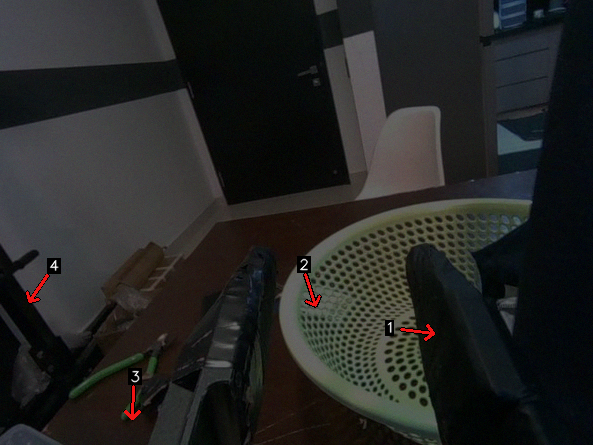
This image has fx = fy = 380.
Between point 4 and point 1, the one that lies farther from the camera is point 4.
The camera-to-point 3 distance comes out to 375 millimetres.
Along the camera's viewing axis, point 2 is 368 millimetres out.
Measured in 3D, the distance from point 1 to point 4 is 1364 millimetres.
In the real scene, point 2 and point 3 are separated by 215 millimetres, point to point.
